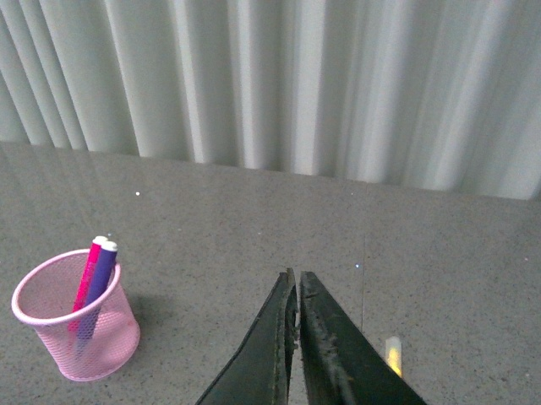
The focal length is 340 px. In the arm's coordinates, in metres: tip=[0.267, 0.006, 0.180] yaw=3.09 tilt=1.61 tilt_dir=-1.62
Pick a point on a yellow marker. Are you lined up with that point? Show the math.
Yellow marker: pixel (393, 345)
Going straight down, the gripper lands: below the image
Offset right in the image ≈ 0.110 m
Offset up in the image ≈ 0.159 m
Image right, in the arm's axes = (cos(yaw), sin(yaw)) = (cos(3.09), sin(3.09)) = (-0.999, 0.052)
Image up, in the arm's axes = (-sin(yaw), cos(yaw)) = (-0.052, -0.999)
Move = offset right * image right + offset up * image up = 0.110 * (-0.999, 0.052) + 0.159 * (-0.052, -0.999) = (-0.118, -0.153) m
Target = tip + move = (0.267, 0.006) + (-0.118, -0.153) = (0.149, -0.147) m
Length of the move = sqrt((-0.118)^2 + (-0.153)^2) = 0.193 m
Lined up (within 0.02 m)? 0.193 >= 0.02, so no
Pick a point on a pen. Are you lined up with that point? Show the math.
Pen: pixel (96, 244)
Going straight down, the gripper lands: below the image
Offset right in the image ≈ -0.174 m
Offset up in the image ≈ 0.180 m
Image right, in the arm's axes = (cos(yaw), sin(yaw)) = (cos(3.09), sin(3.09)) = (-0.999, 0.052)
Image up, in the arm's axes = (-sin(yaw), cos(yaw)) = (-0.052, -0.999)
Move = offset right * image right + offset up * image up = -0.174 * (-0.999, 0.052) + 0.180 * (-0.052, -0.999) = (0.164, -0.189) m
Target = tip + move = (0.267, 0.006) + (0.164, -0.189) = (0.431, -0.183) m
Length of the move = sqrt(0.164^2 + (-0.189)^2) = 0.250 m
Lined up (within 0.02 m)? 0.250 >= 0.02, so no
